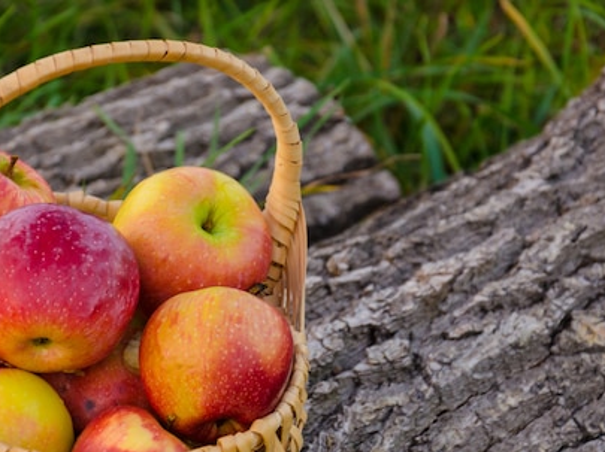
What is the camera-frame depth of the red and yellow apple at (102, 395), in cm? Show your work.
Opposite edges: (64, 403), (139, 376)
Actual span across the line of sight ≈ 3.5 cm
Span in pixels = sqrt((139 - 64)^2 + (403 - 376)^2) = 80 px
Focal length ≈ 2310 px
Distance = focal length * actual span / span in pixels = 2310 * 3.5 / 80 = 101.1 cm
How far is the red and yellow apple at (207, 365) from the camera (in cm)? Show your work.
Opposite edges: (212, 287), (212, 442)
Actual span across the line of sight ≈ 6.7 cm
Span in pixels = 442 - 287 = 155 px
Distance = focal length * actual span / span in pixels = 2310 * 6.7 / 155 = 99.9 cm
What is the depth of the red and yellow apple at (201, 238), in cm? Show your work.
Opposite edges: (129, 245), (266, 218)
Actual span across the line of sight ≈ 6.3 cm
Span in pixels = sqrt((266 - 129)^2 + (245 - 218)^2) = 140 px
Distance = focal length * actual span / span in pixels = 2310 * 6.3 / 140 = 104.0 cm
